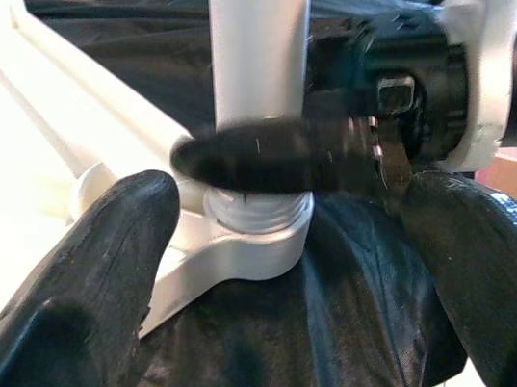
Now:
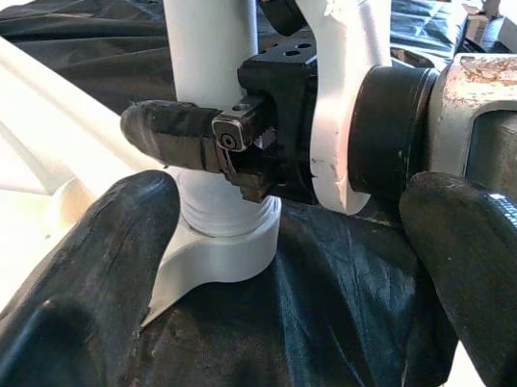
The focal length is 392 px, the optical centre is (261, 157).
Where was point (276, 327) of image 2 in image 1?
[302, 323]
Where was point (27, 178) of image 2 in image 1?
[52, 160]
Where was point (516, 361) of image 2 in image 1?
on the gripper
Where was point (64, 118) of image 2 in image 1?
[89, 99]
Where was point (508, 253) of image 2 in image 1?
on the gripper
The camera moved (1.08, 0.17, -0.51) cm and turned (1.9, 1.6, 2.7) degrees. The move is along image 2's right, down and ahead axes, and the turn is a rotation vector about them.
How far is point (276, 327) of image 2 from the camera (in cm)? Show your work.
Same point in image 1: (302, 323)
Lens distortion: small
Corrected for the turn = (302, 323) rotated by (-1.9, -1.6, -2.7) degrees = (300, 336)
Disparity in x = 300 - 276 = 24 px
Pixels from centre = 300 - 261 = 39 px
Depth = (focal length × move right - pixels from centre × move ahead) / disparity = (392 × 1.08 - 39 × (-0.51)) / 24 = (423.36 - (-19.89)) / 24 = 443.25 / 24 = 18.5 cm
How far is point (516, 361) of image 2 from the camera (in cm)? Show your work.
Same point in image 1: it moves with the camera, so can't triangulate
Estimated depth ≈ 6.3 cm
